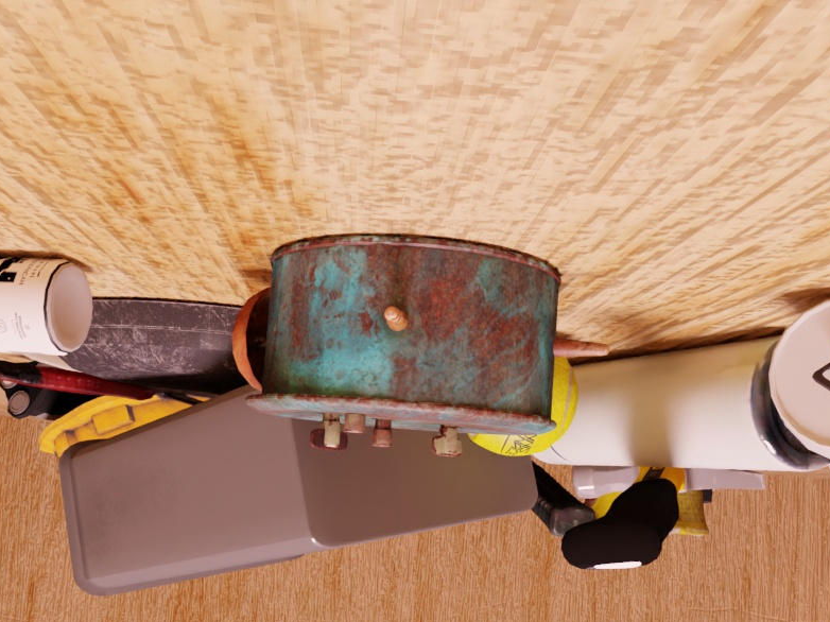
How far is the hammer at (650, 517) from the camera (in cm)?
54.1
